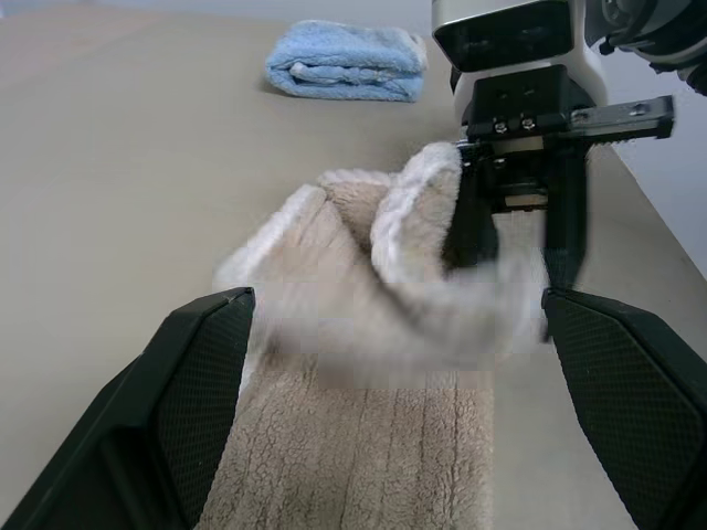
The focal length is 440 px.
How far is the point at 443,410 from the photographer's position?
0.162 meters

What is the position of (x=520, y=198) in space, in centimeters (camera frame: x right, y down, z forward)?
(7.1, -3.0, 18.3)

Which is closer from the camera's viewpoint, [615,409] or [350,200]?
[615,409]

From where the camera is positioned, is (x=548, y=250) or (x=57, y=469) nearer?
(x=57, y=469)

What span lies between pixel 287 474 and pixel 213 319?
0.276 feet

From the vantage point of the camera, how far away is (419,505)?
137 millimetres

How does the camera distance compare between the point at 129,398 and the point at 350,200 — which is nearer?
the point at 129,398

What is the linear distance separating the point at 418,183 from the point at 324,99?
0.913ft

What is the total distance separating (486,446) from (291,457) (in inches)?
2.76

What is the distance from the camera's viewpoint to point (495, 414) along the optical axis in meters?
0.167

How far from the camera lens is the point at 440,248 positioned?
17.5cm

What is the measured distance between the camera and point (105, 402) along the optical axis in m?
0.061

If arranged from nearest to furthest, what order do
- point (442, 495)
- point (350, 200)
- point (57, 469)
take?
point (57, 469) < point (442, 495) < point (350, 200)

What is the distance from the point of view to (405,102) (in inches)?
16.63

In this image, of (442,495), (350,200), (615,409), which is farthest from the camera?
(350,200)

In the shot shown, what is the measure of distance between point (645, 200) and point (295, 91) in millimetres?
309

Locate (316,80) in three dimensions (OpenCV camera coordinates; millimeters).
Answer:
(-35, -175, 399)

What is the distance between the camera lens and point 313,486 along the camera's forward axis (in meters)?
0.138

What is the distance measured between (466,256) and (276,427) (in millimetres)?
97

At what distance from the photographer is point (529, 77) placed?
0.558 feet

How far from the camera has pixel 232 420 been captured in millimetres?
86

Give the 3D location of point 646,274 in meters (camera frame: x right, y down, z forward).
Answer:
(0.176, 0.004, 0.256)
